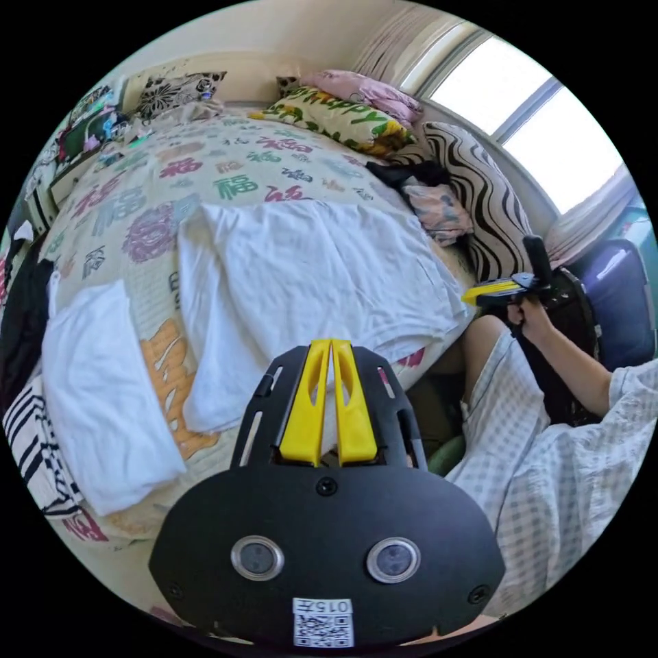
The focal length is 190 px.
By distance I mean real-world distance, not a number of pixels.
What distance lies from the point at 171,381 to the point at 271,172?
504 millimetres

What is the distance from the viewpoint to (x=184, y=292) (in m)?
0.209

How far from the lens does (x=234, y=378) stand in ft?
0.671

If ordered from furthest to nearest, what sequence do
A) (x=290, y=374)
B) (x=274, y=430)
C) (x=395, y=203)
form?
(x=395, y=203), (x=290, y=374), (x=274, y=430)

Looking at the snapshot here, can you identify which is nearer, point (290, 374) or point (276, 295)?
point (290, 374)

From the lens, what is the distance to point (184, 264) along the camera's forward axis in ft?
0.723

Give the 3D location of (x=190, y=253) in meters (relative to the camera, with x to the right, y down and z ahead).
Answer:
(-0.212, -0.124, 0.230)

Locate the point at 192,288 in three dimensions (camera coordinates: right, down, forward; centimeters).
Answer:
(-18.5, -6.3, 21.5)

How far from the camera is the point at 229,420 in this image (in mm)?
185

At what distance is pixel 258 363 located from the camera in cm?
22.2

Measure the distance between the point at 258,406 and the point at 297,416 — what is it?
18 mm

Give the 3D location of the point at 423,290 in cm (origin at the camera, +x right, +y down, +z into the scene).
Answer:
(19.6, -9.5, 37.5)

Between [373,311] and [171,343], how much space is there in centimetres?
29.4

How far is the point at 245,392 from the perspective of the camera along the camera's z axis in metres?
0.205

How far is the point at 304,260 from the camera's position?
0.298 meters

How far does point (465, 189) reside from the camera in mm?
491

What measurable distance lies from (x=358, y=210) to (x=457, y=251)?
0.469 meters

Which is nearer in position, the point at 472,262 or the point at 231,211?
the point at 231,211

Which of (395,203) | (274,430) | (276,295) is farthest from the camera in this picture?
(395,203)

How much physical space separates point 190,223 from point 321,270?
25.3 cm

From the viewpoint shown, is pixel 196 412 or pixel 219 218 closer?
pixel 196 412

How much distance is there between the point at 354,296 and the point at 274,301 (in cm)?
12.7

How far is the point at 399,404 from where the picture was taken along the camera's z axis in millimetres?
76
